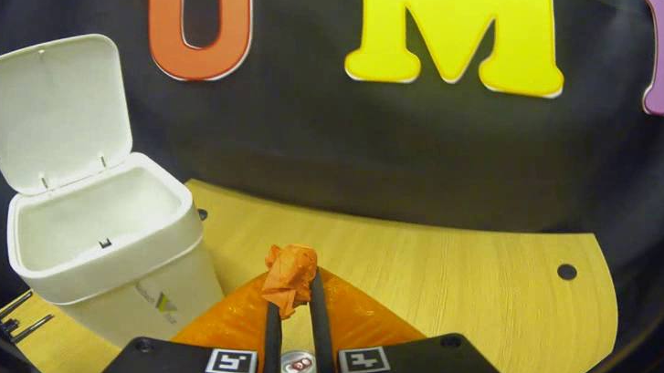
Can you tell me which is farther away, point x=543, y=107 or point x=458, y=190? point x=458, y=190
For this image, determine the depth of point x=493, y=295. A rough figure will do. 457 mm
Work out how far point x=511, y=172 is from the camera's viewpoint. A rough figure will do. 446 mm
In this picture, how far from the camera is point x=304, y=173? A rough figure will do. 571 mm
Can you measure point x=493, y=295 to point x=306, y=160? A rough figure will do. 478 mm
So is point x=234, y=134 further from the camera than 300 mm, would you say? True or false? true
